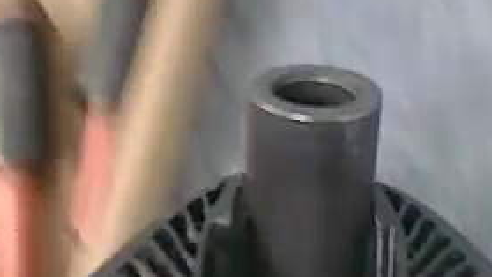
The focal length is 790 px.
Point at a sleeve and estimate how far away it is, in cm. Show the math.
Position in the image: (311, 200)
Edge pixels: (246, 196), (374, 203)
Span in pixels = √((374 - 246)² + (203 - 196)²) = 128 px
Actual span ≈ 1.8 cm
Distance = focal length × actual span / span in pixels = 790 × 1.8 / 128 = 11.1 cm
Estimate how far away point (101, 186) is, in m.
0.184
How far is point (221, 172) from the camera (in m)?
0.202
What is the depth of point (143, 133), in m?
0.163
